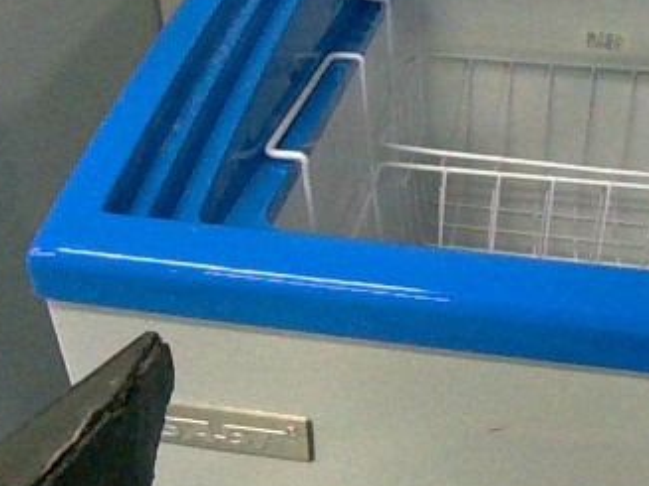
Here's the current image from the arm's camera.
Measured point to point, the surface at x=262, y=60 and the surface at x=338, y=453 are 7.8 inches apart.
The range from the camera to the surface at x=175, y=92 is 13.9 inches.
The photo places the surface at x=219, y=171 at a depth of 13.8 inches.
